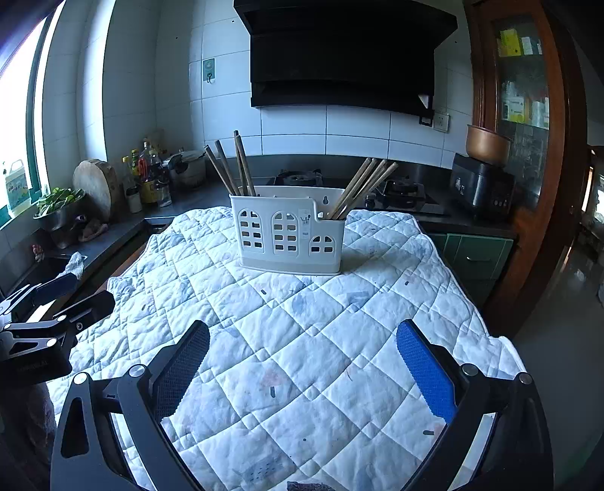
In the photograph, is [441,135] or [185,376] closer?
[185,376]

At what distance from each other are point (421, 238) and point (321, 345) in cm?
38.9

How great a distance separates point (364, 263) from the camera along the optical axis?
44.6cm

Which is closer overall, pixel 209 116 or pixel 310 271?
pixel 310 271

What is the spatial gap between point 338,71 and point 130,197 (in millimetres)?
1067

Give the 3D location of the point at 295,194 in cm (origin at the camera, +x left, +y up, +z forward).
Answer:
(1.0, 11.1, 40.3)

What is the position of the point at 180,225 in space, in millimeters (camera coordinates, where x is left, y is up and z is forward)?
(352, 92, 612)

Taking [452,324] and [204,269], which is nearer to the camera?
[452,324]

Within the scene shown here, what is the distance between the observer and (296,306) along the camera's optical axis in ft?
1.147

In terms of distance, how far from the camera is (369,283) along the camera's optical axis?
0.394 m

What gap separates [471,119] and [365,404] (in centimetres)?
144.9

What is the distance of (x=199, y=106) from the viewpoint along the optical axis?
38.12 inches

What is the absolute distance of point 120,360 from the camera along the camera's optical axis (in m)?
0.234

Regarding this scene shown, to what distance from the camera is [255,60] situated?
0.771 m

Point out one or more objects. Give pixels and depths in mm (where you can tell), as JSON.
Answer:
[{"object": "white plastic utensil holder", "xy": [288, 235], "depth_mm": 383}, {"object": "rice cooker", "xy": [482, 184], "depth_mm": 672}, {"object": "gas stove", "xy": [393, 195], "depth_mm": 866}, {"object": "white quilted cloth", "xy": [302, 340], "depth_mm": 293}, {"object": "wooden cabinet", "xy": [524, 113]}]

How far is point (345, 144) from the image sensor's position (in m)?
1.059

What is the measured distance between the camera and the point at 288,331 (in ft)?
1.007

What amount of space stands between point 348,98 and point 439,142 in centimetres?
54.8
